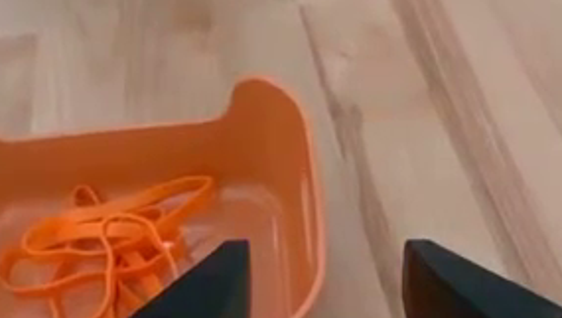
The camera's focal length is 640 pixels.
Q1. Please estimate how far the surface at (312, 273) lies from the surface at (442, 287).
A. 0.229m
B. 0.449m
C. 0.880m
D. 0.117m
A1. D. 0.117m

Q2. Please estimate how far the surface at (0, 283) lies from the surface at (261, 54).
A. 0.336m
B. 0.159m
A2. B. 0.159m

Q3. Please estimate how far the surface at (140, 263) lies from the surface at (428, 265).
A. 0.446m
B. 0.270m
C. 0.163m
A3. C. 0.163m

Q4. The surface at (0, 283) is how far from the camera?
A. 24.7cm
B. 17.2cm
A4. A. 24.7cm

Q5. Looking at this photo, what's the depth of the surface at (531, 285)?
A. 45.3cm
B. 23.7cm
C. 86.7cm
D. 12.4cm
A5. B. 23.7cm

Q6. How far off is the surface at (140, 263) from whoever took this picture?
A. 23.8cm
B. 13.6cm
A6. A. 23.8cm

